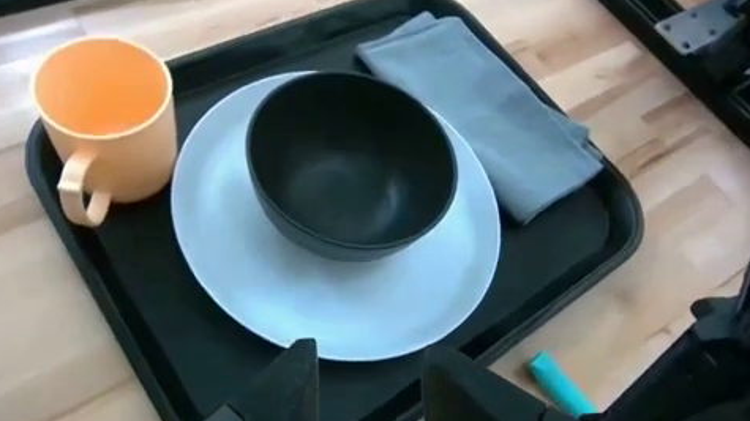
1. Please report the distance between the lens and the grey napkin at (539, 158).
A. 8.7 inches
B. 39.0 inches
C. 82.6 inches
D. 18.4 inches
D
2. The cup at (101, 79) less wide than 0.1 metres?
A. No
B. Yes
B
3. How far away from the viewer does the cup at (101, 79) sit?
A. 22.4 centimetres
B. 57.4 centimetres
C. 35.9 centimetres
C
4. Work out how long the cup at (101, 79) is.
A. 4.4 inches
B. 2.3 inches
A
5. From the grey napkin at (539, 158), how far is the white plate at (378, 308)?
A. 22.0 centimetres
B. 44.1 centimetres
A
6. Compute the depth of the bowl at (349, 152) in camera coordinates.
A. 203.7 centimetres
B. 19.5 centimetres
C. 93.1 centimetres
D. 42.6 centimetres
D
